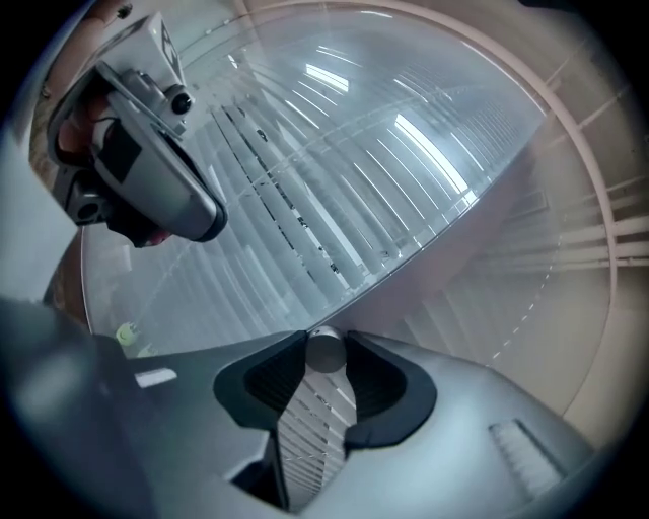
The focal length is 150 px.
**Where along the depth axis is the spot at pixel column 217, row 277, counting from the camera?**
It's roughly 15.2 centimeters from the lens.

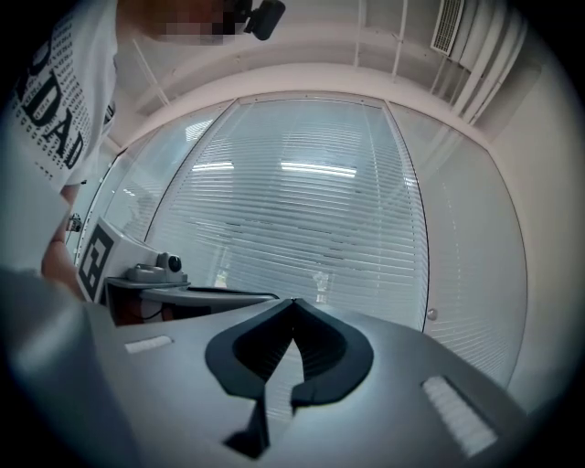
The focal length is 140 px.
**Where along the depth axis is the spot at pixel column 347, row 244, counting from the camera?**
It's roughly 36.8 centimeters from the lens.

